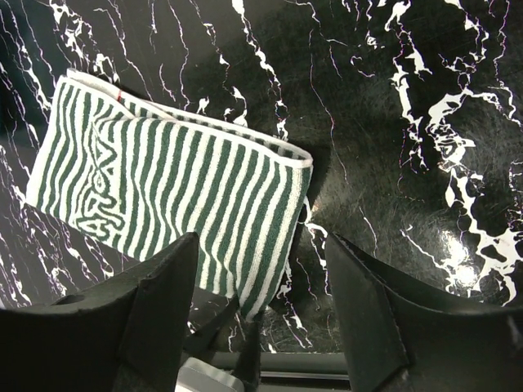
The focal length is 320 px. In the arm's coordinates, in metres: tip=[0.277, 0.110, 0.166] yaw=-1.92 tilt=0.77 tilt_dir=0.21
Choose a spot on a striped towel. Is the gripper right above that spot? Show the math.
Striped towel: at (139, 173)
Spot straight below the gripper: (342, 183)
Offset right in the image ≈ -0.215 m
Offset up in the image ≈ -0.001 m
Image right, in the arm's axes = (cos(yaw), sin(yaw)) = (cos(-1.92), sin(-1.92)) = (-0.342, -0.940)
Image up, in the arm's axes = (-sin(yaw), cos(yaw)) = (0.940, -0.342)
Move = offset right × image right + offset up × image up = -0.215 × (-0.342, -0.940) + (-0.001) × (0.940, -0.342) = (0.073, 0.202) m
Goal = tip + move = (0.277, 0.110) + (0.073, 0.202) = (0.350, 0.312) m
Distance to move = √(0.073² + 0.202²) = 0.215 m
Lined up (within 0.02 m)? 0.215 ≥ 0.02, so no
